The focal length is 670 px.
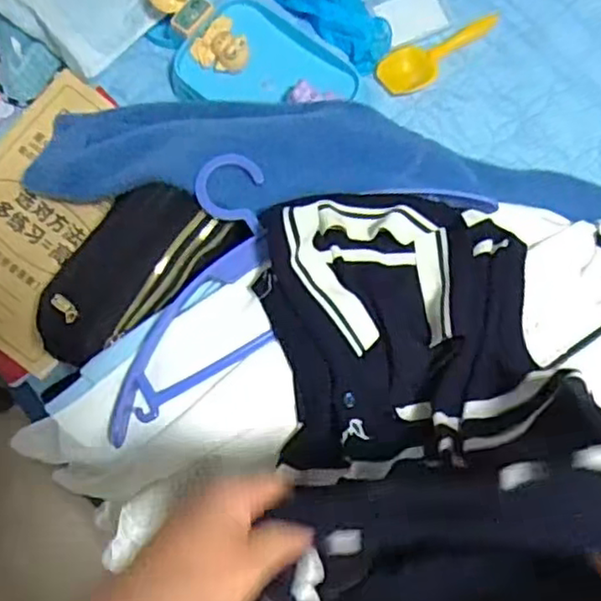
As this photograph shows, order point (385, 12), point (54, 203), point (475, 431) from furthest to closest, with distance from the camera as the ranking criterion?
point (385, 12) > point (54, 203) > point (475, 431)

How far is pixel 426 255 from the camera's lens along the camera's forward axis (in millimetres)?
602

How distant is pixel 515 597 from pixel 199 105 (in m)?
0.59

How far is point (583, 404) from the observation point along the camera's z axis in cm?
46.7

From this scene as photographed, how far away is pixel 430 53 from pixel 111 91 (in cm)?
37.5

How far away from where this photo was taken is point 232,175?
0.62 metres

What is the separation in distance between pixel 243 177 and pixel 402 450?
0.29m

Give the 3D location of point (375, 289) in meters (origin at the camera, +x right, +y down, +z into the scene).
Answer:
(0.066, -0.010, 0.584)

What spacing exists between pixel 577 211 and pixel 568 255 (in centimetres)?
9.9

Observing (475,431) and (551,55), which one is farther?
(551,55)

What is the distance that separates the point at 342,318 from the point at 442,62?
0.39 m

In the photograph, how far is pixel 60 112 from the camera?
755 mm

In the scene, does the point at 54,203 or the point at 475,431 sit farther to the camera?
the point at 54,203

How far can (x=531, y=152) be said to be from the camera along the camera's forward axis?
0.77m

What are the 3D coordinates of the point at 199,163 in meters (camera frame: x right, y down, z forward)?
(-0.095, -0.129, 0.627)

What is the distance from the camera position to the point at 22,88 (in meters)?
0.77

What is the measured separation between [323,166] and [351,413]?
0.24 meters

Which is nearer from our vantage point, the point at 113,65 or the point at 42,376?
the point at 42,376

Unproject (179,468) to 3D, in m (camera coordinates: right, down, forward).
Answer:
(-0.104, 0.144, 0.572)

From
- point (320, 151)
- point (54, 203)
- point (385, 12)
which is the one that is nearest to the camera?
point (320, 151)

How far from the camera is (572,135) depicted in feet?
2.52

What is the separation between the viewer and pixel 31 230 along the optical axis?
2.361 feet

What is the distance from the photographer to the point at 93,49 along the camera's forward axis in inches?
30.54
